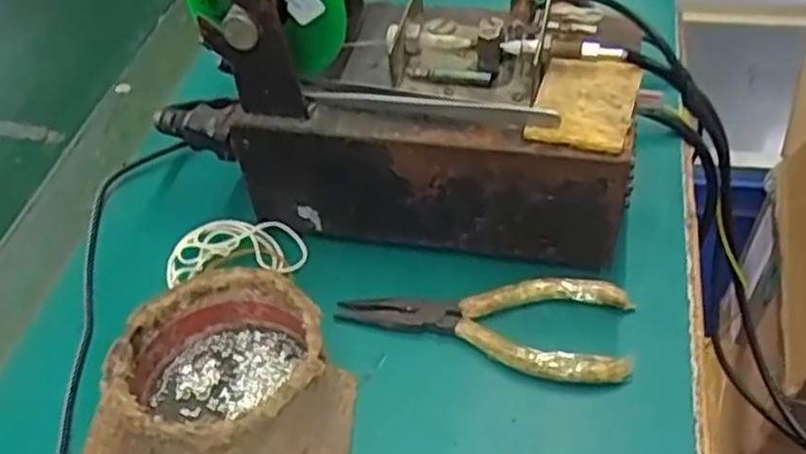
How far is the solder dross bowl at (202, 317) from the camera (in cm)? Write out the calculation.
Edges: (122, 422), (300, 289)
Real size parallel to the image plane ~ 9.1 cm
Apparent size = sqrt((300 - 122)**2 + (422 - 289)**2) = 222 px
Focal length ~ 770 px
Depth = focal length * real size / apparent size = 770 * 9.1 / 222 = 31.6 cm
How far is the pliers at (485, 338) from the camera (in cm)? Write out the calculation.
Edges: (337, 306), (632, 370)
Real size parallel to the image plane ~ 13.7 cm
Apparent size = sqrt((632 - 337)**2 + (370 - 306)**2) = 302 px
Depth = focal length * real size / apparent size = 770 * 13.7 / 302 = 34.9 cm
